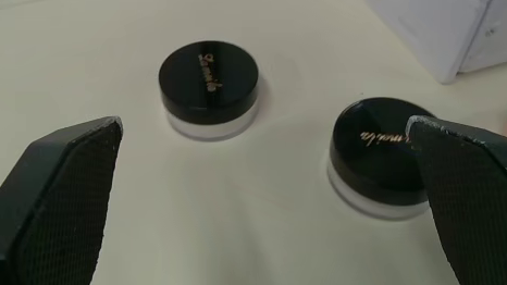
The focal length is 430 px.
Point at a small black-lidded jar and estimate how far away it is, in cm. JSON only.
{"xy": [372, 164], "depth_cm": 17.7}
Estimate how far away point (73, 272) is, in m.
0.07
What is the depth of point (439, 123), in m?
0.09
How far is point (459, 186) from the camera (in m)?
0.08
